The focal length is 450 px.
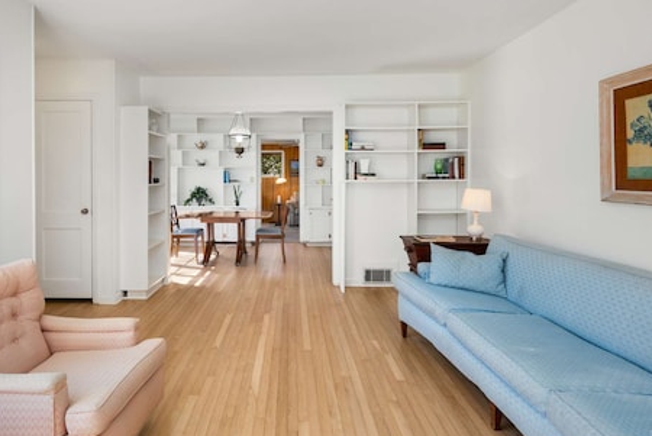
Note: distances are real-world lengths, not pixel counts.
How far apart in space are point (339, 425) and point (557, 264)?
1690 millimetres

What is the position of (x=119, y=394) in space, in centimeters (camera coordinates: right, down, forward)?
(-86, 73, 183)

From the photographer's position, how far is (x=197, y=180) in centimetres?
896

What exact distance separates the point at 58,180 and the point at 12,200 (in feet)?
6.53

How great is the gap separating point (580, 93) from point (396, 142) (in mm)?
2431

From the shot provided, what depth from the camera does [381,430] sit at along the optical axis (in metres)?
2.52

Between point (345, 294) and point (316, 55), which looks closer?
point (316, 55)

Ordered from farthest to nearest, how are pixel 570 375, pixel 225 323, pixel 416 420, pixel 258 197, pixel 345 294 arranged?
pixel 258 197, pixel 345 294, pixel 225 323, pixel 416 420, pixel 570 375

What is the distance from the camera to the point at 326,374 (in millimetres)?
3157

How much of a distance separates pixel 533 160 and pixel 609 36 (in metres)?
1.16

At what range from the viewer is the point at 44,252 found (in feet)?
14.8

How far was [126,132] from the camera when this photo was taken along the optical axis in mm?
4613

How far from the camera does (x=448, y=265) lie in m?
3.56

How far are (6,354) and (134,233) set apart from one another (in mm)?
2859

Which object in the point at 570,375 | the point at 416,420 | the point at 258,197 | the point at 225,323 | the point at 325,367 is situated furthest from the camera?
the point at 258,197

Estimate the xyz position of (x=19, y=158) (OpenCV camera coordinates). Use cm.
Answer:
(-203, -39, 272)

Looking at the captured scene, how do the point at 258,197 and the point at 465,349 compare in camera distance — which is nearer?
the point at 465,349

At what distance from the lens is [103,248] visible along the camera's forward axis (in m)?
4.60

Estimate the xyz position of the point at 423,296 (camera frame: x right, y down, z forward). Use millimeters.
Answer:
(694, 559, 3418)

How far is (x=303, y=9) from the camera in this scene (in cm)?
316

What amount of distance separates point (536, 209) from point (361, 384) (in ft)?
6.81

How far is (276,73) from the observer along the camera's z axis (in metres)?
5.14

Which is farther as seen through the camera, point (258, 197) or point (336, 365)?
point (258, 197)
